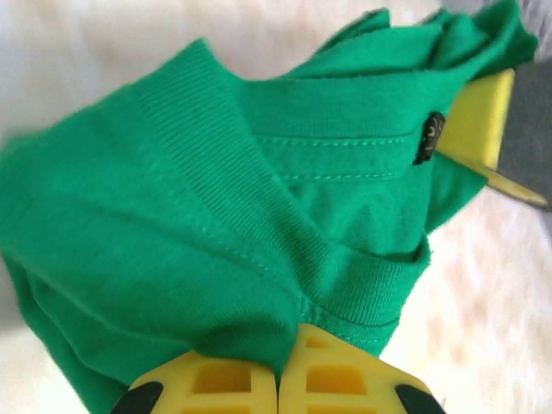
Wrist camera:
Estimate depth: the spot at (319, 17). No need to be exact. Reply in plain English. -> I'd estimate 404 mm.
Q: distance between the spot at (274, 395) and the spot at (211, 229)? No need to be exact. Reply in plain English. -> About 32 mm, straight-line.
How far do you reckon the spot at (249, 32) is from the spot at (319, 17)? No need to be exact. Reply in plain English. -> The distance is about 115 mm.
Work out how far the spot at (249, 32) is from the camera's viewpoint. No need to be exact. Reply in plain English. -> The spot at (249, 32) sits about 330 mm away.
